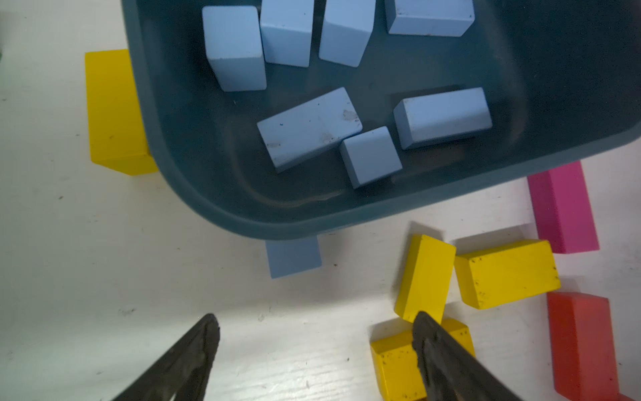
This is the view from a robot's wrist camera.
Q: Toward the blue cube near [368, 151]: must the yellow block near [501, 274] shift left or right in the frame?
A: Left.
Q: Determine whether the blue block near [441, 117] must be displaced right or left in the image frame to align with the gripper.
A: Left.
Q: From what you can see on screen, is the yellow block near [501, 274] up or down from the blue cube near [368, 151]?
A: Down.
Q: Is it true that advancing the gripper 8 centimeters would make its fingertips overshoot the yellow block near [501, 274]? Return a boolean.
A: True
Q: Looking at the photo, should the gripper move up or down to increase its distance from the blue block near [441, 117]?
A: Down.
